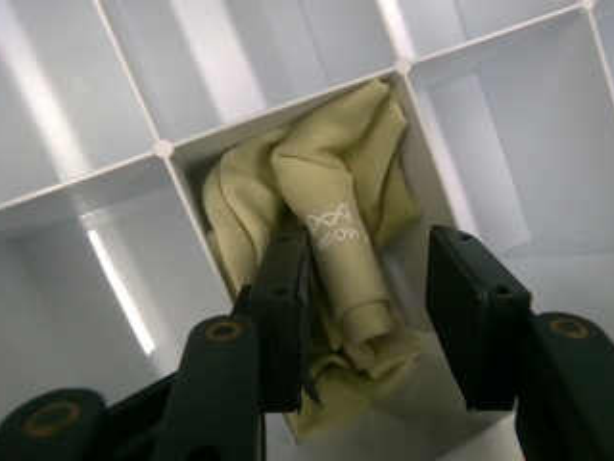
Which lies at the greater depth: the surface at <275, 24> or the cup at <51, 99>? I can't tell, because I don't see any cup.
